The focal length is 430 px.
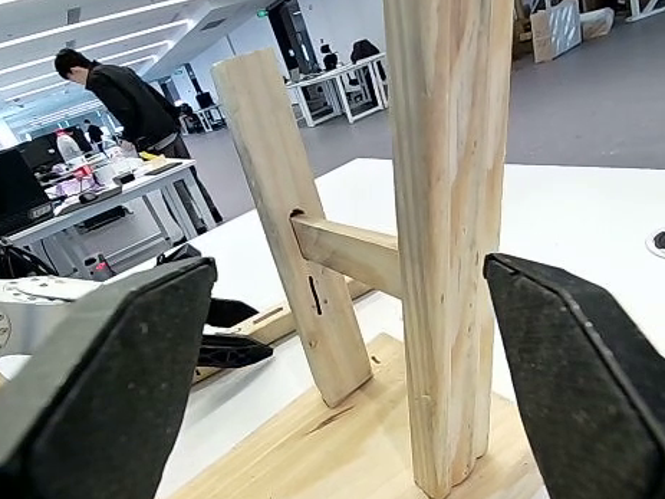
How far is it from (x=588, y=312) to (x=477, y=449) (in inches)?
6.36

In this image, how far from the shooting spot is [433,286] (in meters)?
0.143

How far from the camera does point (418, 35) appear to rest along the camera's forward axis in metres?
0.109

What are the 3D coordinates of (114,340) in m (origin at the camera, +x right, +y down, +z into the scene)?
(-0.032, 0.013, 0.064)

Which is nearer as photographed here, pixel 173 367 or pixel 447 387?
pixel 173 367

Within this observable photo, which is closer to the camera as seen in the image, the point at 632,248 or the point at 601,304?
the point at 601,304

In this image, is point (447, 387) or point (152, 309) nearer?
point (152, 309)

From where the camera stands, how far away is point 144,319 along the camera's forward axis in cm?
7.2

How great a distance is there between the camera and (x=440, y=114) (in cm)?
11.8

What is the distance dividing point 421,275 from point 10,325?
0.335 meters

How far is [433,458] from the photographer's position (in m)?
0.185

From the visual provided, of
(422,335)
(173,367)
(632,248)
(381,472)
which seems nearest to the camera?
(173,367)

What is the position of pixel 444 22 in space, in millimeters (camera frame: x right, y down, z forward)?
(28, -57, 108)

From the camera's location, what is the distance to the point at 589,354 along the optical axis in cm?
6.2

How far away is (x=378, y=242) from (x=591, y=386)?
0.411ft

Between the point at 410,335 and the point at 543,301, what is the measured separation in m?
0.092

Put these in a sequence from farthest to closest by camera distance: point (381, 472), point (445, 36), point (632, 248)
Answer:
point (632, 248) > point (381, 472) > point (445, 36)

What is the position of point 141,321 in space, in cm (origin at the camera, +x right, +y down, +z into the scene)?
(-3.1, 1.2, 7.1)

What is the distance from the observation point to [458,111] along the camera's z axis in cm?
12.0

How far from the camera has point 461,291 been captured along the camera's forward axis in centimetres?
14.9

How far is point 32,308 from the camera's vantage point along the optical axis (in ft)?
1.100

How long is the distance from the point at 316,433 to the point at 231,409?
4.77 inches
